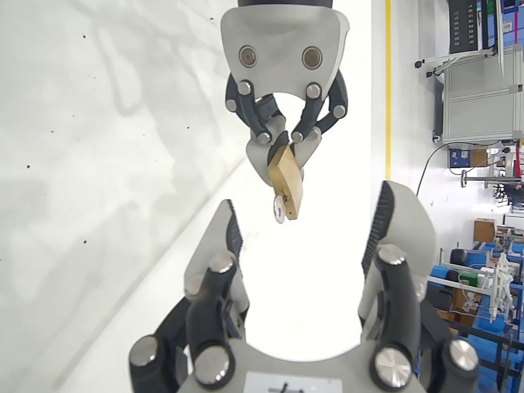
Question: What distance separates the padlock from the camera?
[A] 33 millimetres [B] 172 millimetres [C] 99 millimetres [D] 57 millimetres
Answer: B

